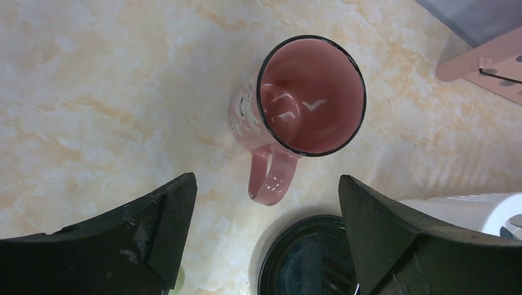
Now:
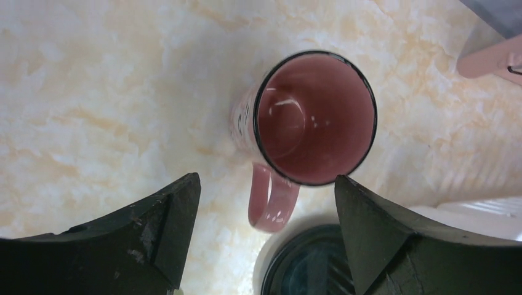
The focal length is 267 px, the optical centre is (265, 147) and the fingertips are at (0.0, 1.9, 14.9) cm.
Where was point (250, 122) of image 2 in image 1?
[253, 98]
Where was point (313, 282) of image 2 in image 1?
[308, 274]
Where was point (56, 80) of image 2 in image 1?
[68, 69]
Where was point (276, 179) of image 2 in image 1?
[277, 152]
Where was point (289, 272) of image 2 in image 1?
[285, 264]
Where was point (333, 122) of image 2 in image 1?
[325, 107]
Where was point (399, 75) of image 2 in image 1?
[384, 78]
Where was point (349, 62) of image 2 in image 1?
[338, 46]
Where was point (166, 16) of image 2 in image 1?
[173, 17]
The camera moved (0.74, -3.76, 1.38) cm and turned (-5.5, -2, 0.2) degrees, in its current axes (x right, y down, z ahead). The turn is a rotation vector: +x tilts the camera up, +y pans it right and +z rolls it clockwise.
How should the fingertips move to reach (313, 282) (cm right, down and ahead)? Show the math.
Match in image 1: (308, 274)
Lens distortion: small
Corrected for the turn = (308, 274) rotated by (5.5, 2, -0.2) degrees = (316, 244)
Disparity in y = 244 - 282 = -38 px
Pixels from centre = 244 - 147 = 97 px
Depth = (focal length * move down - pixels from centre * move ahead) / disparity = (267 * (-3.76) - 97 * 1.38) / (-38) = (-1003.92 - 133.86) / (-38) = -1137.78 / (-38) = 29.9 cm
Right of the camera ~ 5.3 cm
Down from the camera ~ 15.3 cm
From the fingertips = (right, down, depth) - fingertips = (5.3, 15.3, 29.9) - (0.0, 1.9, 14.9) = (5.3, 13.4, 15.0) cm
Between the fingers? no
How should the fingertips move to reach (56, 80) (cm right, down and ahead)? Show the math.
Match in image 1: (68, 69)
Lens distortion: small
Corrected for the turn = (68, 69) rotated by (5.5, 2, -0.2) degrees = (76, 43)
Disparity in y = 43 - 80 = -37 px
Pixels from centre = 43 - 147 = -104 px
Depth = (focal length * move down - pixels from centre * move ahead) / disparity = (267 * (-3.76) - (-104) * 1.38) / (-37) = (-1003.92 - (-143.52)) / (-37) = -860.4 / (-37) = 23.3 cm
Right of the camera ~ -18.5 cm
Down from the camera ~ -6.0 cm
From the fingertips = (right, down, depth) - fingertips = (-18.5, -6.0, 23.3) - (0.0, 1.9, 14.9) = (-18.5, -7.9, 8.4) cm
Between the fingers? no
